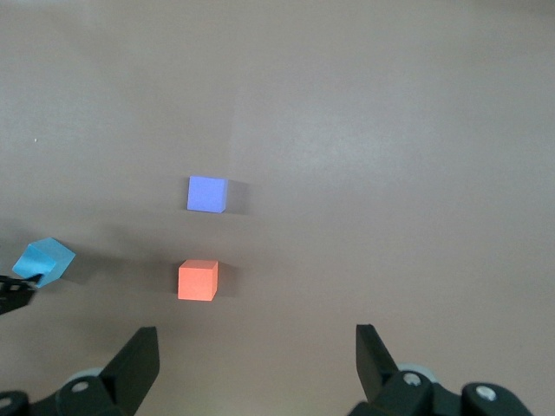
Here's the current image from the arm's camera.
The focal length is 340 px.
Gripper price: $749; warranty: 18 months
Q1. how far away is the spot at pixel (265, 138) from the camera in this shot
Measure in cm.
A1. The range from the camera to the spot at pixel (265, 138) is 64.2 centimetres.

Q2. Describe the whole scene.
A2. An orange block, a violet-blue block and a light blue block are seen on or above a plain greyish-beige surface. The light blue one is at the left, touching or next to a dark mechanical part. Two black gripper fingers reach in from the bottom edge.

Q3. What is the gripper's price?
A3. The gripper's price is $749.

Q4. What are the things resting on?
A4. They are on a smooth, plain greyish-beige surface with a slight sheen.

Q5. distance camera the orange block located at (199, 279)
Measure in cm.
A5. The distance from the camera to the orange block located at (199, 279) comes out to 61.5 centimetres.

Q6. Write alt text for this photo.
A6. Small coloured blocks lie on a plain surface, with black gripper parts at the edges of the view.

